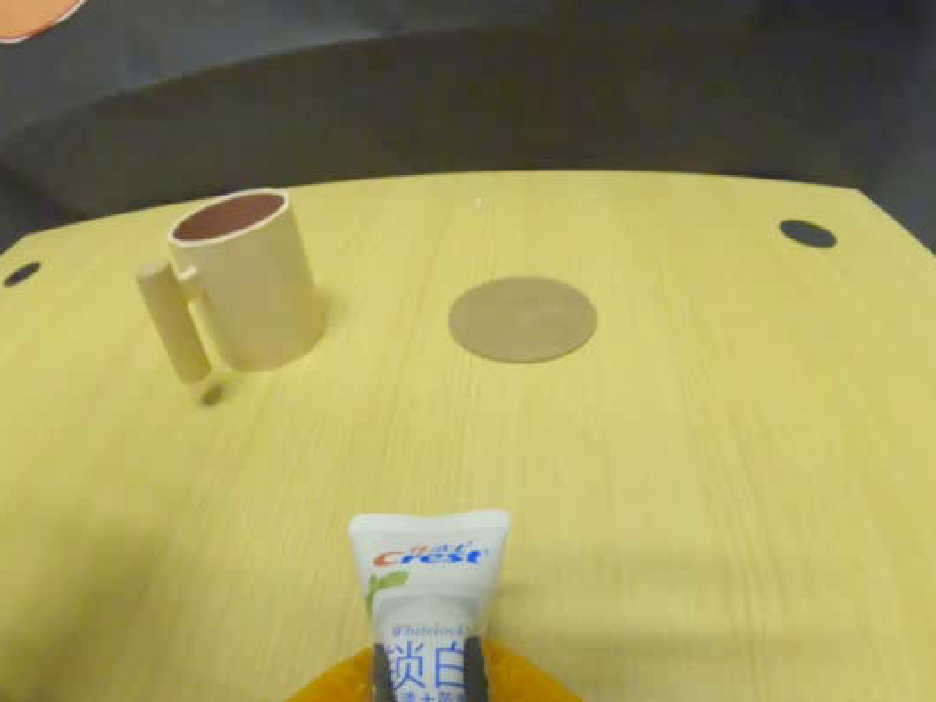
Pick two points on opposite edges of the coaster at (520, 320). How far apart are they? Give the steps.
Physical size ≈ 9.4 cm
Opposite edges: (449, 319), (597, 319)
Size in the image = 597 - 449 = 148 px
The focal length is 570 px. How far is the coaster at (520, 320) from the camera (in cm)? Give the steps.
Depth = focal length * physical size / size in the image = 570 * 9.4 / 148 = 36.2 cm
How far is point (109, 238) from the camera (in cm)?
56.2
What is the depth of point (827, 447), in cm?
24.8
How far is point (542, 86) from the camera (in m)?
0.457
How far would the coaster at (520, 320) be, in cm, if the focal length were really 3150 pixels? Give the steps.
Depth = focal length * physical size / size in the image = 3150 * 9.4 / 148 = 200.1 cm
